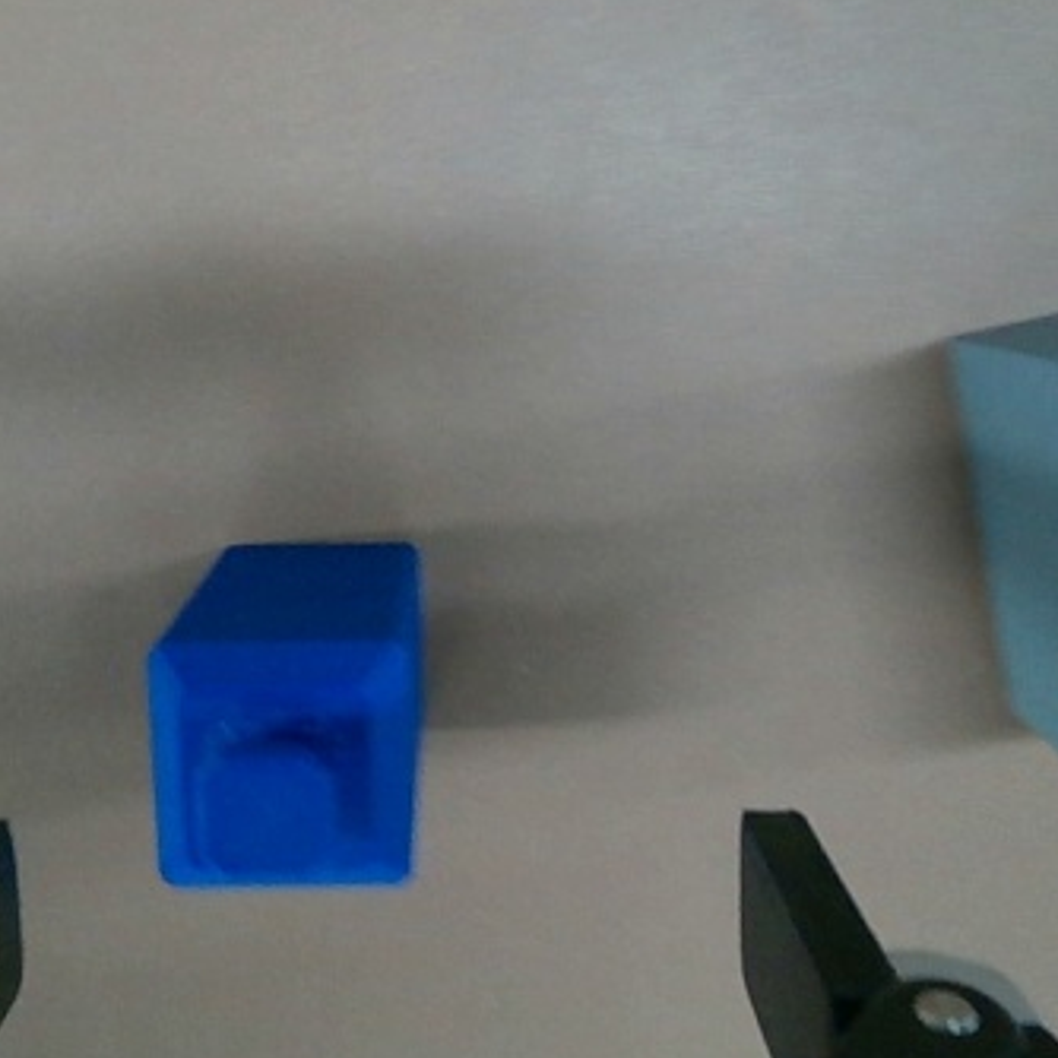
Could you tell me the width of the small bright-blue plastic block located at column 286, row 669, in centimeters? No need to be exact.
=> 5 centimetres
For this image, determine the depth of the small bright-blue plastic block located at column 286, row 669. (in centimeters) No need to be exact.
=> 20 centimetres
